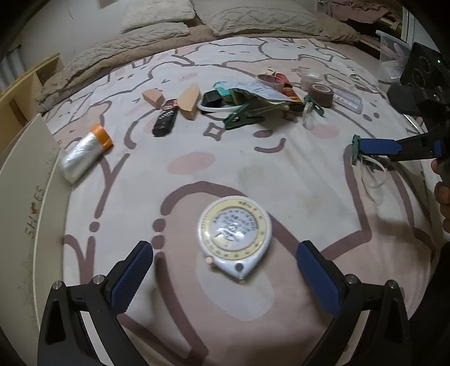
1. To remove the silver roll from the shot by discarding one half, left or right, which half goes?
Left.
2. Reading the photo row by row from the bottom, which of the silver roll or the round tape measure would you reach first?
The round tape measure.
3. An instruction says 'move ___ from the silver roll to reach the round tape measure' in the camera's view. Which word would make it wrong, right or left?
Left.
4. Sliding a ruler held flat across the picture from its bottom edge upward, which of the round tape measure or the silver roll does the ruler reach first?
The round tape measure.
